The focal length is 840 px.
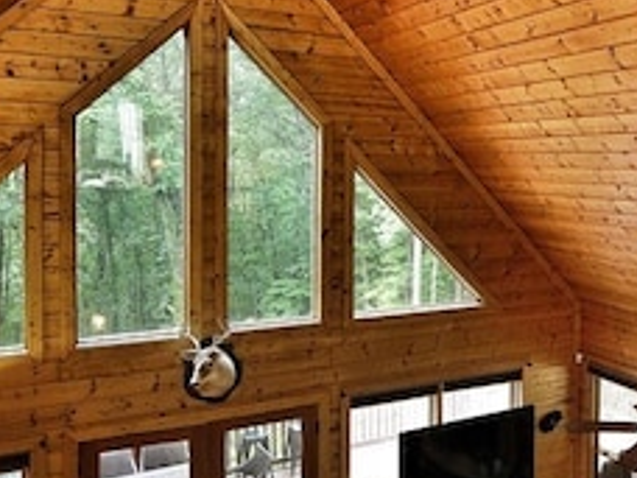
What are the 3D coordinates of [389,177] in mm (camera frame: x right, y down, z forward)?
(570, -479, 6449)

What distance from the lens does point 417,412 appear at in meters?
7.03

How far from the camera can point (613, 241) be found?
5.97 metres

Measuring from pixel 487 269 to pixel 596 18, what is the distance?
348 cm

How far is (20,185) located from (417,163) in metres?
2.69

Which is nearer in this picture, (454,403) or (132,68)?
(132,68)

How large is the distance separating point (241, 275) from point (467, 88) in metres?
2.12

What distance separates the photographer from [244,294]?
246 inches

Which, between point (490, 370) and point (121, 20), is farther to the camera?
point (490, 370)

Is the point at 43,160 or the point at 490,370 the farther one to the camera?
the point at 490,370

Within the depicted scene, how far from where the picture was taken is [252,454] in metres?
6.47

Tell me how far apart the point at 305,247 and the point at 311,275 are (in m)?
0.21

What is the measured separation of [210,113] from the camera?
5.95m

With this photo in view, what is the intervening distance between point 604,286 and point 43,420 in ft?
13.8

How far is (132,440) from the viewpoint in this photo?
238 inches

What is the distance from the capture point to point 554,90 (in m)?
4.60

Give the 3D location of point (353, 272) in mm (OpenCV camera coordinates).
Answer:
(300, 244, 6493)

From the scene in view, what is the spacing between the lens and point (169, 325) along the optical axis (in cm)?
611

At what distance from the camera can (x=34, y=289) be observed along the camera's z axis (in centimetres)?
574

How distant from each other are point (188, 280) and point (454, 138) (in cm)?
215

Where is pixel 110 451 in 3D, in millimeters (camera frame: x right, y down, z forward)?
(-1286, 1367, 6041)
